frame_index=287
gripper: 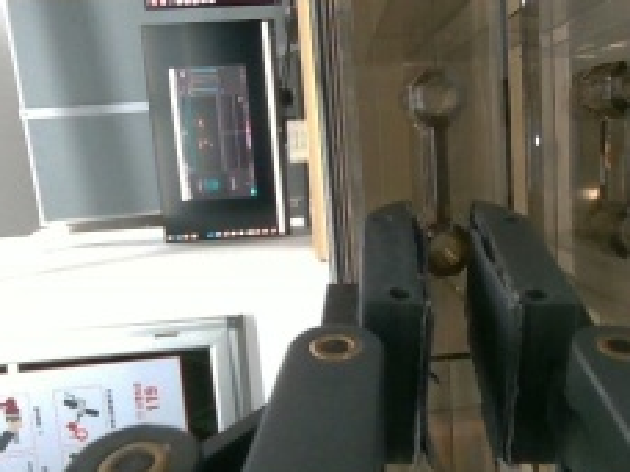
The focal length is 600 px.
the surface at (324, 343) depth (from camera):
0.08 m
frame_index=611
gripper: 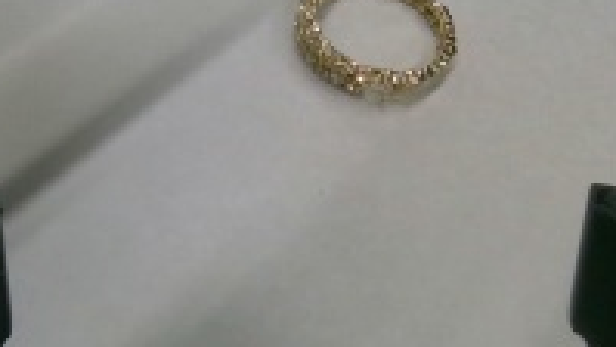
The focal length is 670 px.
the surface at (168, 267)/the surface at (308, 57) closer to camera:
The surface at (168, 267)
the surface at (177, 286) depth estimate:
0.14 m
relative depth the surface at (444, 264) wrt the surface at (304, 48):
-0.03 m
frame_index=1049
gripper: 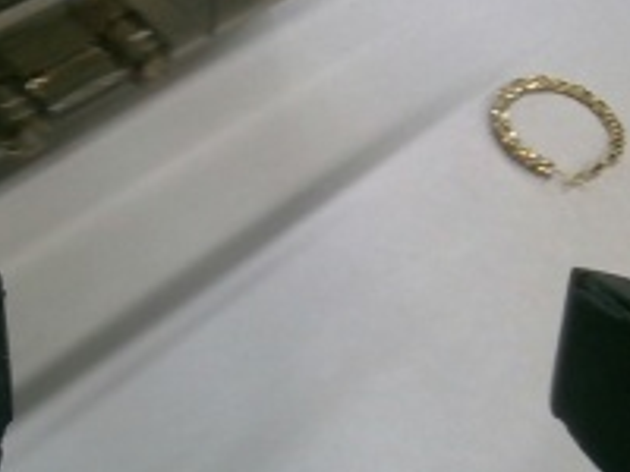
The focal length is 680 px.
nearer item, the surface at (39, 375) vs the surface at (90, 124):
The surface at (39, 375)
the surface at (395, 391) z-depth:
0.18 m
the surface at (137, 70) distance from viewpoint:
0.12 m
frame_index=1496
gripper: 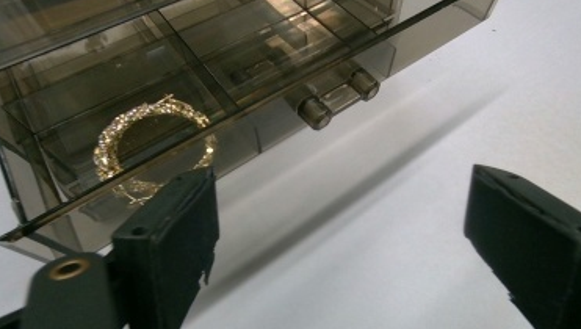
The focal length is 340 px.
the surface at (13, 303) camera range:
0.18 m
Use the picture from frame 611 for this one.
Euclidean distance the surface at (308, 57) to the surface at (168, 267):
0.07 m
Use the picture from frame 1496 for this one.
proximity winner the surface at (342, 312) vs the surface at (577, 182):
The surface at (342, 312)
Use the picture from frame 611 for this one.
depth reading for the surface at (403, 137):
0.17 m
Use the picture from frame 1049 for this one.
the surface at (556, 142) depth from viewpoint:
0.24 m
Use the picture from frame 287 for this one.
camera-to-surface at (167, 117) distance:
1.69 m
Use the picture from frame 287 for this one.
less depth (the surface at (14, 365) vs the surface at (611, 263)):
The surface at (611, 263)
